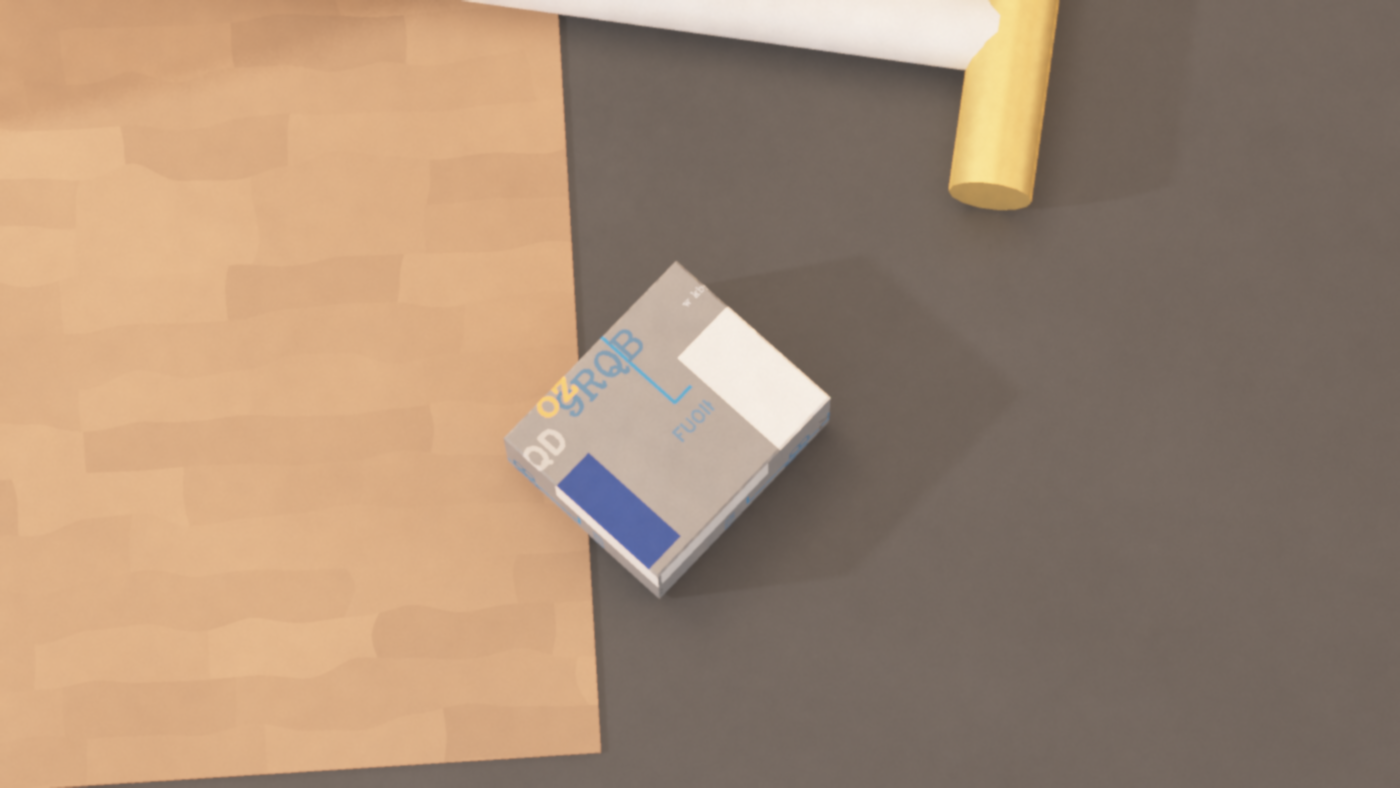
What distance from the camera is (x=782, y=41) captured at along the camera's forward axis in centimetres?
148.7

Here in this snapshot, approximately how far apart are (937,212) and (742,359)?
0.093 m

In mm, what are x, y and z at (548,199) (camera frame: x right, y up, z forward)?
(-50, 64, 1488)

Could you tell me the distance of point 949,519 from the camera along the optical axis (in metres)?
1.458

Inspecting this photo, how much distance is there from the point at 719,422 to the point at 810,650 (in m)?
0.079

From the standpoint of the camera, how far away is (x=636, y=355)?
1.441 metres

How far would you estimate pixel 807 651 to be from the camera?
144.7 cm

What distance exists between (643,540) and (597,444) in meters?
0.035

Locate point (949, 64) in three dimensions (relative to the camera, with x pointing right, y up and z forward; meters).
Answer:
(0.082, 0.108, 1.484)

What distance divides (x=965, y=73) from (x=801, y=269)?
0.084 m

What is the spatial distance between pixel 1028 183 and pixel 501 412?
186mm

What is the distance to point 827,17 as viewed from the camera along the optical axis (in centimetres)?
147.8

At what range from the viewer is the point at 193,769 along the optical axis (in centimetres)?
143.8

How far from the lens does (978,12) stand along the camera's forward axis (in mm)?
1476

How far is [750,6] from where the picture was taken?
4.853 ft

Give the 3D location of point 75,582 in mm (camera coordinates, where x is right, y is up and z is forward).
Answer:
(-200, -60, 1455)

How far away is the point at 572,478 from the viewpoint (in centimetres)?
143.1
